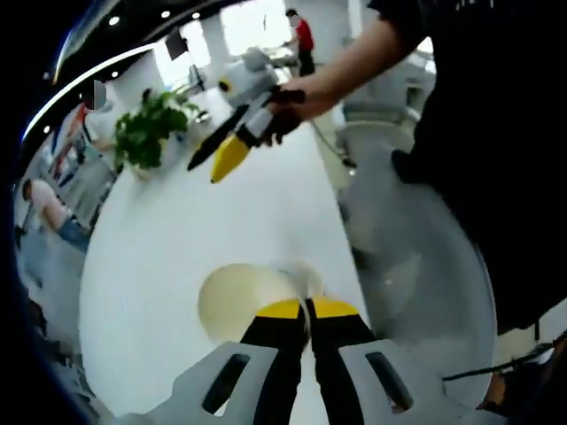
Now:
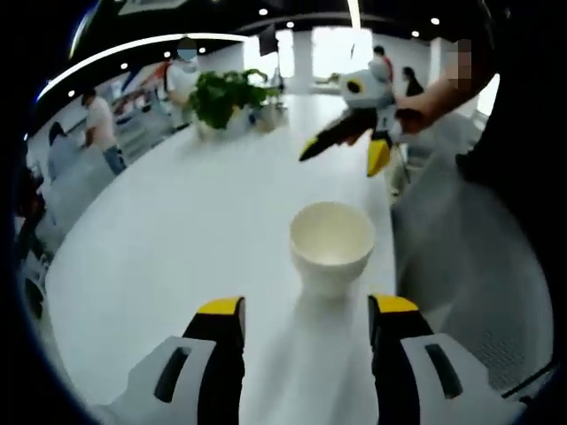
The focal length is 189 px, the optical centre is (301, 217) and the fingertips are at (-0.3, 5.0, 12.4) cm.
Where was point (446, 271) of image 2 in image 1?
[398, 258]
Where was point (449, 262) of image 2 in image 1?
[399, 250]
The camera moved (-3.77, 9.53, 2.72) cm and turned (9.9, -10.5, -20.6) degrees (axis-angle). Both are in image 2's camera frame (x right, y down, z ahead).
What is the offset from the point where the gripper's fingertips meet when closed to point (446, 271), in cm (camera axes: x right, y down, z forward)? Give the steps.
Match in image 1: (398, 258)
Lens distortion: large, but it mostly cancels out here
Without the rotation = (398, 258) rotated by (-9.9, 10.5, 20.6) degrees = (424, 346)
Shift in y = 346 - 271 = 75 px
Pixels from centre = 346 - 217 = 129 px
Depth = (focal length * move down - pixels from centre * move ahead) / shift = (189 * 9.53 - 129 * 2.72) / 75 = (1801.17 - 350.88) / 75 = 1450.29 / 75 = 19.3 cm
Right of the camera: about 19.8 cm
Down from the camera: about 7.4 cm
Offset = (right, down, depth) - fingertips = (19.8, 7.4, 19.3) - (-0.3, 5.0, 12.4) = (20.1, 2.4, 6.9) cm
Between the fingers? no
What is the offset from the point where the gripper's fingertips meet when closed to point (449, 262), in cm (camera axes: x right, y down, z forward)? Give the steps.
Match in image 1: (399, 250)
Lens distortion: large, but it mostly cancels out here
Without the rotation = (399, 250) rotated by (-9.9, 10.5, 20.6) degrees = (427, 337)
Shift in y = 337 - 262 = 75 px
Pixels from centre = 337 - 217 = 120 px
Depth = (focal length * move down - pixels from centre * move ahead) / shift = (189 * 9.53 - 120 * 2.72) / 75 = (1801.17 - 326.4) / 75 = 1474.77 / 75 = 19.7 cm
Right of the camera: about 20.5 cm
Down from the camera: about 6.2 cm
Offset = (right, down, depth) - fingertips = (20.5, 6.2, 19.7) - (-0.3, 5.0, 12.4) = (20.8, 1.2, 7.3) cm
Between the fingers? no
